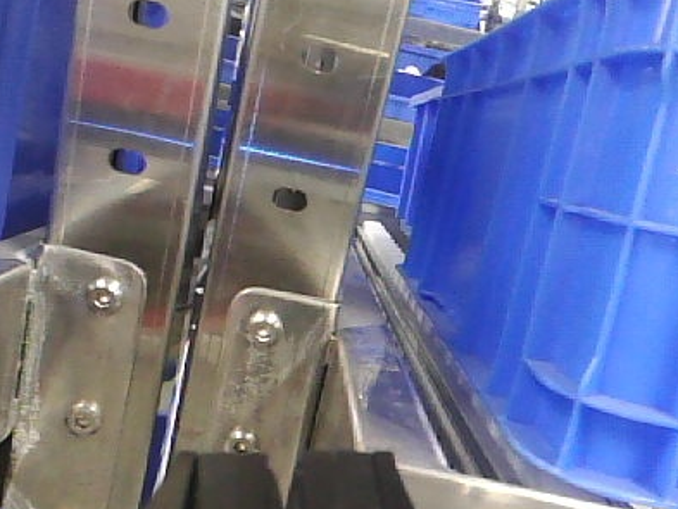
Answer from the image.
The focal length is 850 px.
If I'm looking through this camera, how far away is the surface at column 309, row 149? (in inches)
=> 11.6
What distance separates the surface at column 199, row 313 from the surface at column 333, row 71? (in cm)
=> 10.3
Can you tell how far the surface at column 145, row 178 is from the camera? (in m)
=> 0.289
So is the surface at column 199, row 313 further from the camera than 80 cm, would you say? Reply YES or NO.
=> NO.
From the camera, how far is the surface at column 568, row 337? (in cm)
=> 28.6
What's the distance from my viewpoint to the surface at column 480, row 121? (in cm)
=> 47.2
